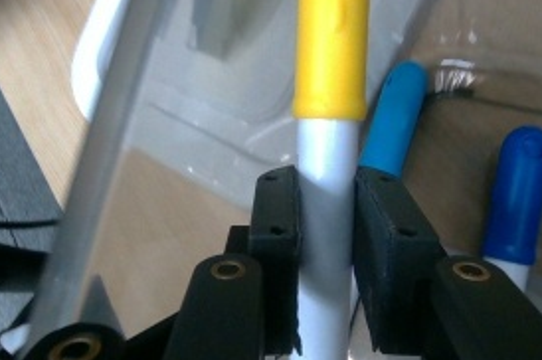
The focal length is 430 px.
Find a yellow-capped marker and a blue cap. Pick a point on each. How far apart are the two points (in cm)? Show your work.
Yellow-capped marker: pixel (333, 2), depth: about 9.1 cm
Blue cap: pixel (525, 157), depth: about 14.9 cm
Gap in the image plane: about 7.9 cm
Depth gap = 14.9 - 9.1 = 5.8 cm
Total distance = sqrt(gap in the image plane^2 + depth gap^2) = sqrt(7.9^2 + 5.8^2) = 9.8 cm
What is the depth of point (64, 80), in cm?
26.3
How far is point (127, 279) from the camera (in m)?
0.228
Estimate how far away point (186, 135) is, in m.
0.218
